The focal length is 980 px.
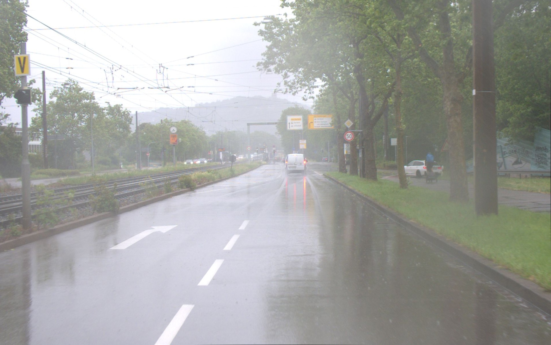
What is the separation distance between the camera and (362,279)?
59.7 meters

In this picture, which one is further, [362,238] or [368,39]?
[362,238]

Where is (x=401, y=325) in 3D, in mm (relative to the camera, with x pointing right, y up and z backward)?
(1162, -1409, -8948)

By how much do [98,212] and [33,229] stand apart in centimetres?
523

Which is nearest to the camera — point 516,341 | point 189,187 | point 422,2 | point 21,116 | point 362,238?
point 516,341

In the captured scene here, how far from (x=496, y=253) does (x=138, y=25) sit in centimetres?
884

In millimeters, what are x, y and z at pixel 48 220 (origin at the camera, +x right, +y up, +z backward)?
(-4262, -958, -18579)

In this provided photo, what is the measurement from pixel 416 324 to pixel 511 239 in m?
6.22

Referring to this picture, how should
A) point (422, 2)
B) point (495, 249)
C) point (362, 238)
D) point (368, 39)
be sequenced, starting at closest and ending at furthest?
point (495, 249) → point (422, 2) → point (368, 39) → point (362, 238)

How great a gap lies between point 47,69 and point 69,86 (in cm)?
53

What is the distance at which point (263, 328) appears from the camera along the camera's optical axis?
8557mm

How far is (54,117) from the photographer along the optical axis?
61.6ft

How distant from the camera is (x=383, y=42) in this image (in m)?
47.2

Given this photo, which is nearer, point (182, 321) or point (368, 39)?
point (182, 321)

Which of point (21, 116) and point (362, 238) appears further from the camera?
point (362, 238)

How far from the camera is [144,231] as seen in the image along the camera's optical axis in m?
19.0

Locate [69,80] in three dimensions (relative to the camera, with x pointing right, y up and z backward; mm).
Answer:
(-3859, 1661, -18631)

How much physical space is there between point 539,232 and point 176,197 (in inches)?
794

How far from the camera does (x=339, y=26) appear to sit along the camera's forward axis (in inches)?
1779

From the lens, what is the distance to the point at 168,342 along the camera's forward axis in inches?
313

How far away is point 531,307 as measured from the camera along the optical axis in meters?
9.07

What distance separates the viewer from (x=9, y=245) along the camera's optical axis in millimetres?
15492

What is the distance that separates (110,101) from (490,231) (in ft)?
24.9
